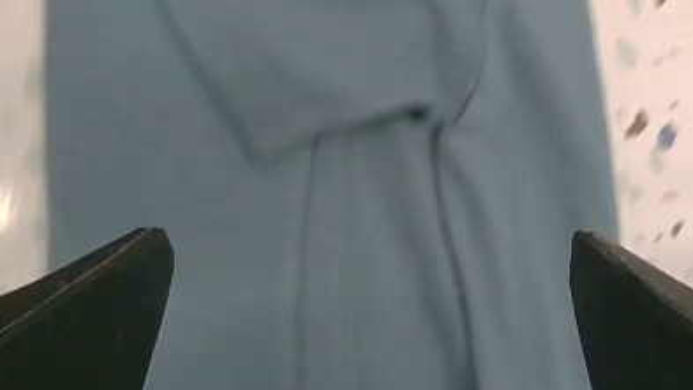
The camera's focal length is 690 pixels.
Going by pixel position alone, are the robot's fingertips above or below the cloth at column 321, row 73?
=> below
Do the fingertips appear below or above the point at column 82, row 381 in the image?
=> above
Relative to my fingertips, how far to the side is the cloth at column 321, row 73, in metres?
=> left 0.030 metres
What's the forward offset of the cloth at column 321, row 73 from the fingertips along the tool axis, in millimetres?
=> 152 millimetres
